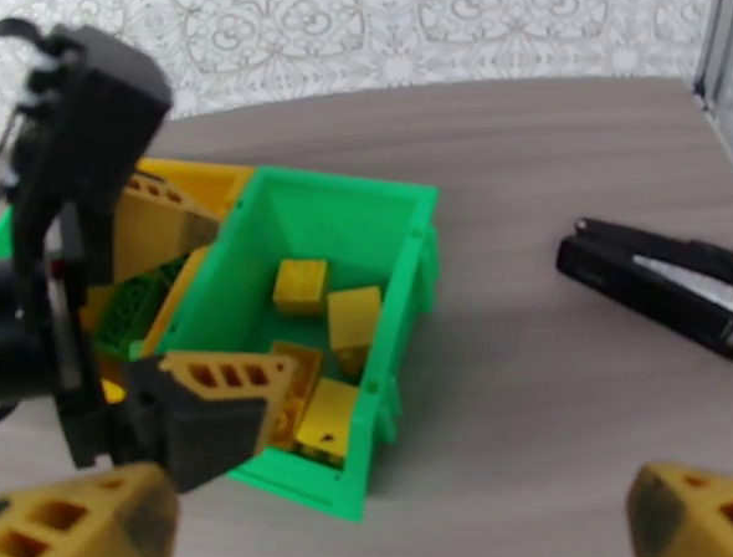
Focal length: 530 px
Prompt: Seen from the camera, which is farther off, point (162, 542) or the black stapler seen at (660, 287)?
Response: black stapler seen at (660, 287)

Prompt: From the camera's point of view, is point (293, 66) or point (427, 538) farther away?
Response: point (293, 66)

Prompt: Give the depth of point (575, 197) relative to the camera. I need it in centimetres.
Response: 37.1

Prompt: From the camera's point of view, which is nearer: point (235, 52) or point (383, 514)?
Response: point (383, 514)

Prompt: Please tell me the depth of point (656, 316) as seen from the camera. I need it in centimetres.
Response: 29.4

Prompt: how far away is the black stapler seen at (660, 287) from point (383, 514)
I need it in centimetres.
Response: 21.4

